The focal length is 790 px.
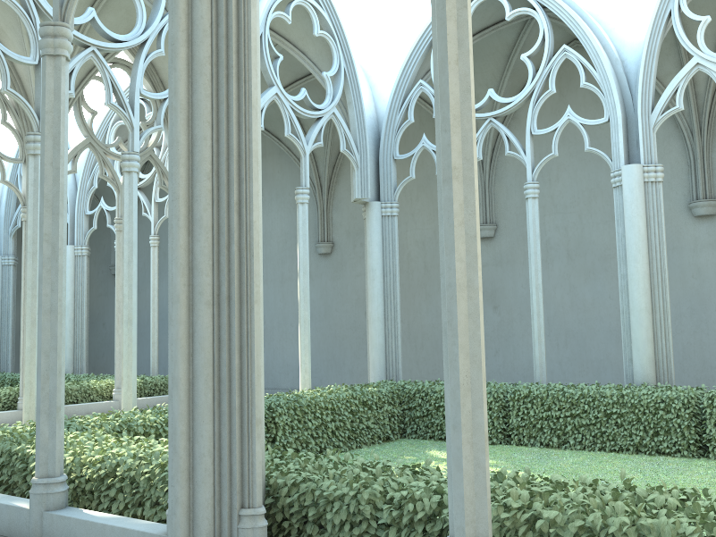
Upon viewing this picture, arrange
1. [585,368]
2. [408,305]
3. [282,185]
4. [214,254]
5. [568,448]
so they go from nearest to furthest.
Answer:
[214,254] → [568,448] → [585,368] → [408,305] → [282,185]

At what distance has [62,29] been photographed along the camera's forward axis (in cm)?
576

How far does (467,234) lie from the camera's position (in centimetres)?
368

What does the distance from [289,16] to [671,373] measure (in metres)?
7.87

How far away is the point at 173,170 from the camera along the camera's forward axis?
14.8ft

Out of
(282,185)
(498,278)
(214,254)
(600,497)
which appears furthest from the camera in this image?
(282,185)

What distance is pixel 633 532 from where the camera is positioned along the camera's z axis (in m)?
3.52

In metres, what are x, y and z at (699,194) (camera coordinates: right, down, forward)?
(6.43, -1.40, 14.91)

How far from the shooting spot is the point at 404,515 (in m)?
4.19

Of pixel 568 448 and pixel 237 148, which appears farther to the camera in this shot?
pixel 568 448

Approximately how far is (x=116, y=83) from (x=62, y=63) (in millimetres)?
4098

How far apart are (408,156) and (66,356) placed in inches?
409

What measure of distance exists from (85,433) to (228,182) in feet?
10.7

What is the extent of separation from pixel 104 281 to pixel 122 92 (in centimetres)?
1716

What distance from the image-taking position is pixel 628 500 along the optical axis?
4.01m

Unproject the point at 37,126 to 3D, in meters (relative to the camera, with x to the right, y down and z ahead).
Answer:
(-3.59, -1.59, 8.84)

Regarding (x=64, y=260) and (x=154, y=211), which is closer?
(x=64, y=260)

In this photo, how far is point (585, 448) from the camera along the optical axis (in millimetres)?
10774

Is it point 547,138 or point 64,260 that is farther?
point 547,138

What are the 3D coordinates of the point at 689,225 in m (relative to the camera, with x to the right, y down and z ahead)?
(6.34, -0.82, 15.14)

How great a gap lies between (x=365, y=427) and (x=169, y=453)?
24.4ft

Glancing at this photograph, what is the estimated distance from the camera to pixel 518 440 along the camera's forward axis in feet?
37.8

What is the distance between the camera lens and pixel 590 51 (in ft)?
39.6
